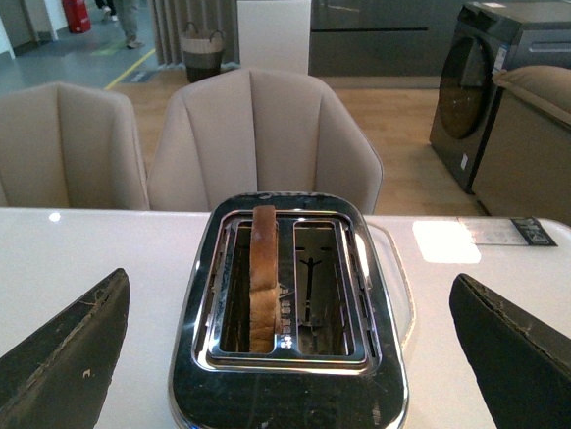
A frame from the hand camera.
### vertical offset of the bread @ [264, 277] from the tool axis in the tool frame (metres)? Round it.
0.12 m down.

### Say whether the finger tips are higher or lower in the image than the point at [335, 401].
Higher.

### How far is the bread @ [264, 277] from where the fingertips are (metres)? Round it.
Around 0.18 m.

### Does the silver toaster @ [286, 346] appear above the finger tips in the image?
No.

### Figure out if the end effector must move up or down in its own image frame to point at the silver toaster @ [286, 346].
Down.

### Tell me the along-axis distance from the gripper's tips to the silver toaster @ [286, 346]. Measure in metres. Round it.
Around 0.10 m.

